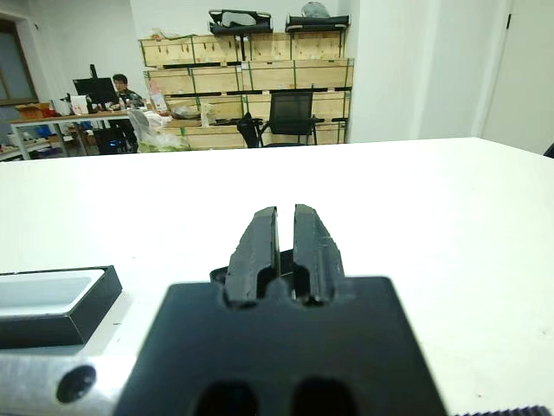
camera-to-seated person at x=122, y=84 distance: 3.17m
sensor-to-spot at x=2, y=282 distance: 0.16m
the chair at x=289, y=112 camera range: 2.32m
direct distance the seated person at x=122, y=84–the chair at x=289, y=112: 2.36m
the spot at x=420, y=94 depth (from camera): 2.34m
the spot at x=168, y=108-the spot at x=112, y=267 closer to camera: the spot at x=112, y=267
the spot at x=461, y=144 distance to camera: 0.58m
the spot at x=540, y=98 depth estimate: 1.76m
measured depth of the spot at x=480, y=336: 0.14m
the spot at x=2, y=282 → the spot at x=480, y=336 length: 0.29m
